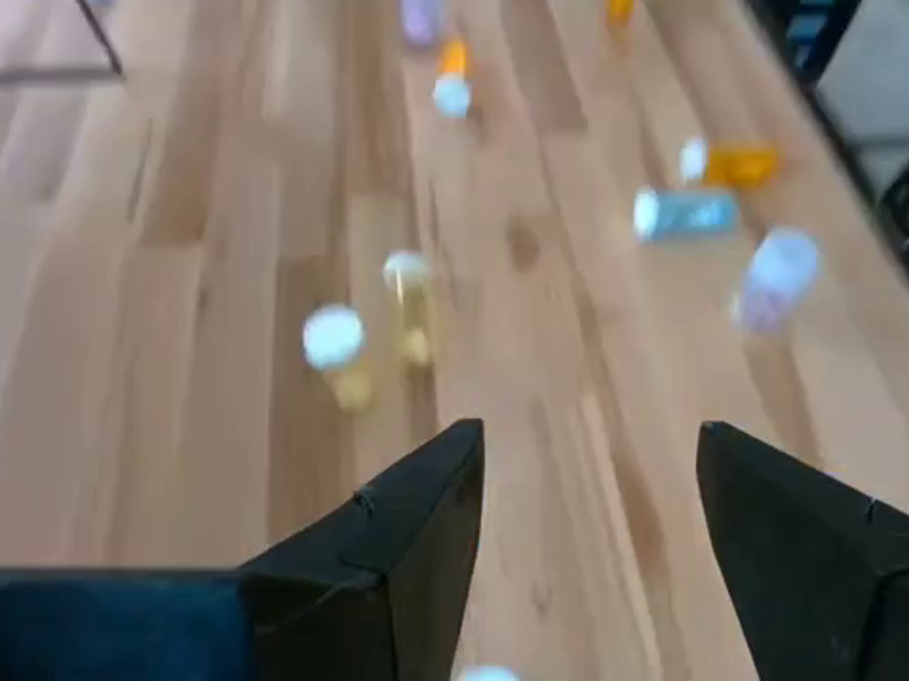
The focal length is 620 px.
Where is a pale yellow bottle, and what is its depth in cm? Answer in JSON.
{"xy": [333, 335], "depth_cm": 27.9}
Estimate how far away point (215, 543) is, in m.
0.288
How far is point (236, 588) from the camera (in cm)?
3.4
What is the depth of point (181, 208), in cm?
38.7
